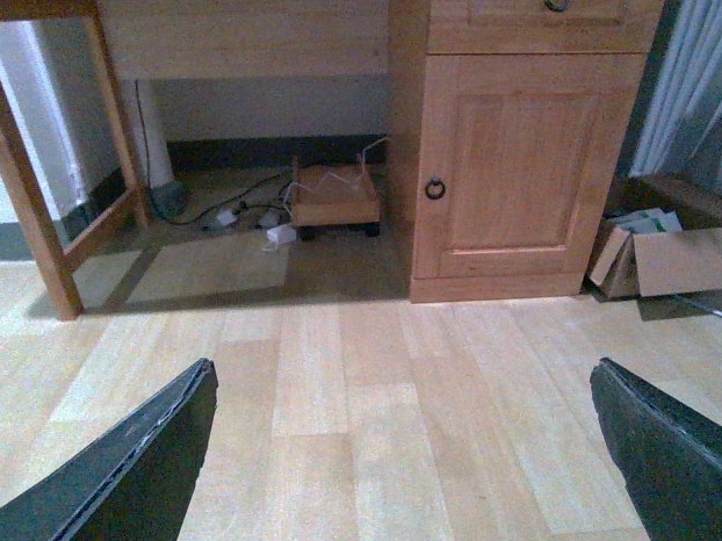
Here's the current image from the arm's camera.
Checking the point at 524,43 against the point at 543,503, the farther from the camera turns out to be the point at 524,43.
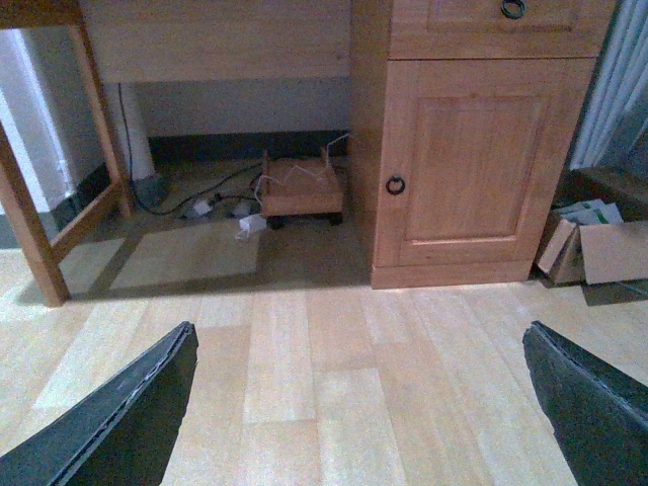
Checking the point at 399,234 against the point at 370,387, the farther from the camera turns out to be the point at 399,234.
